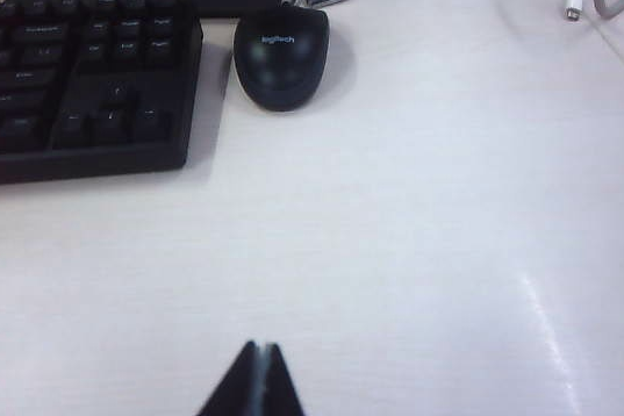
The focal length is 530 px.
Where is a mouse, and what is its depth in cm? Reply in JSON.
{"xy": [281, 56], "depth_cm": 31.3}
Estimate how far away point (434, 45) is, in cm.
37.1
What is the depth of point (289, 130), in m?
0.308
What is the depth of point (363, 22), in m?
0.398
